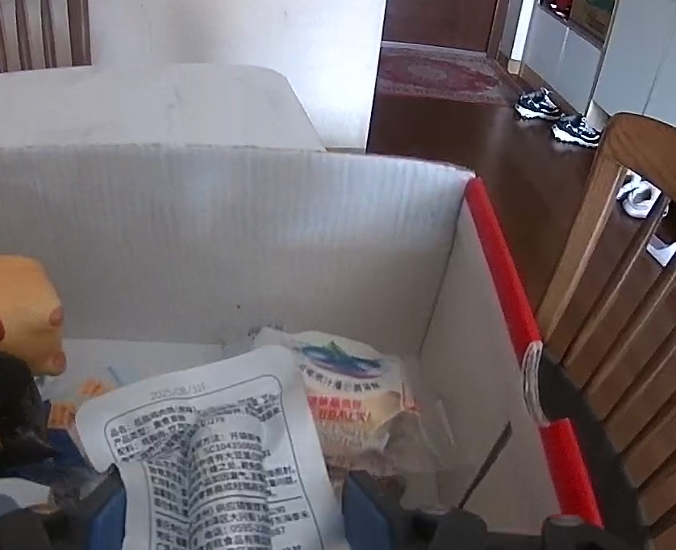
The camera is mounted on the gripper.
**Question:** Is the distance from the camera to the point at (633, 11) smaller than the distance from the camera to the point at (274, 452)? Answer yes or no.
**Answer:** No

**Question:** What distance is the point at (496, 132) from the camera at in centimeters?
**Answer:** 235.3 centimeters

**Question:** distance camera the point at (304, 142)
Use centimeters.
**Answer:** 46.6 centimeters

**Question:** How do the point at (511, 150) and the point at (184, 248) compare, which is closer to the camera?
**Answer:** The point at (184, 248)

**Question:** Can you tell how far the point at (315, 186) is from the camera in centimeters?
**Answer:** 24.0 centimeters

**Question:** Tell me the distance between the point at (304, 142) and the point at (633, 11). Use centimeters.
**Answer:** 213.4 centimeters

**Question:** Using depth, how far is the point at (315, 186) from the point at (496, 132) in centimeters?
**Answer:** 228.3 centimeters

